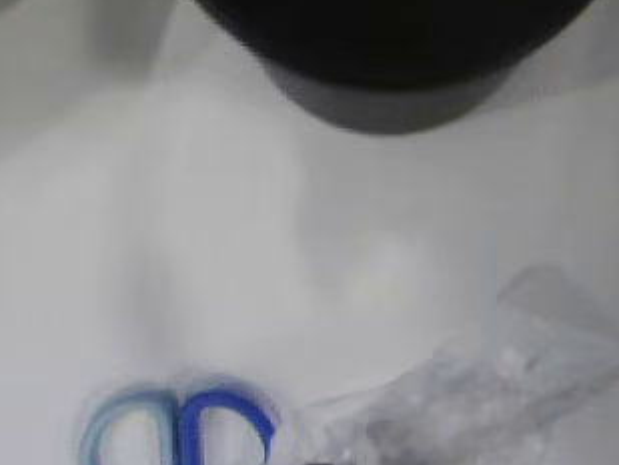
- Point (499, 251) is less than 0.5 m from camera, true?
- Yes
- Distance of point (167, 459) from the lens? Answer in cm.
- 25.4 cm
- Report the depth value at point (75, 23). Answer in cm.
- 26.0 cm
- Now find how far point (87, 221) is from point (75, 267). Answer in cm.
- 1.3 cm
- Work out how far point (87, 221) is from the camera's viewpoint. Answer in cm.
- 26.2 cm
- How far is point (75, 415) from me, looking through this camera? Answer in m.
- 0.264 m
